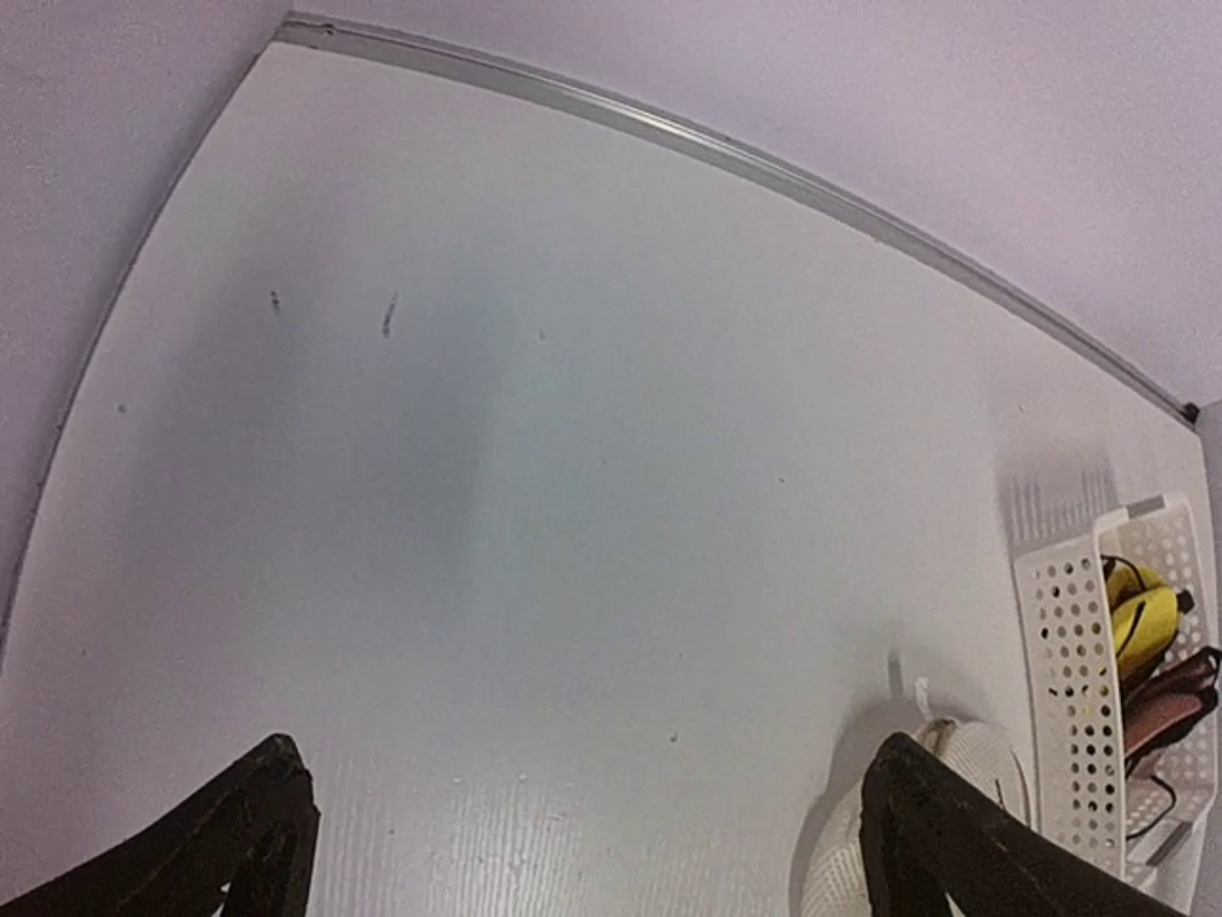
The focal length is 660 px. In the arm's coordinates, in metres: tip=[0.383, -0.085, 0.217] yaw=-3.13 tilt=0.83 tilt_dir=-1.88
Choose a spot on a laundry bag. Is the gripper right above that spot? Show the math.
Laundry bag: pixel (837, 883)
Where the gripper would land: (443, 703)
Error right in the picture ~ 0.202 m
Error up in the picture ~ -0.109 m
Picture right, in the arm's axes = (cos(yaw), sin(yaw)) = (cos(-3.13), sin(-3.13)) = (-1.000, -0.012)
Picture up, in the arm's axes = (-sin(yaw), cos(yaw)) = (0.012, -1.000)
Move = error right * picture right + error up * picture up = 0.202 * (-1.000, -0.012) + (-0.109) * (0.012, -1.000) = (-0.203, 0.107) m
New position = tip + move = (0.383, -0.085) + (-0.203, 0.107) = (0.180, 0.022) m
Length of the move = sqrt((-0.203)**2 + 0.107**2) = 0.229 m
Lined up (within 0.02 m)? 0.229 >= 0.02, so no
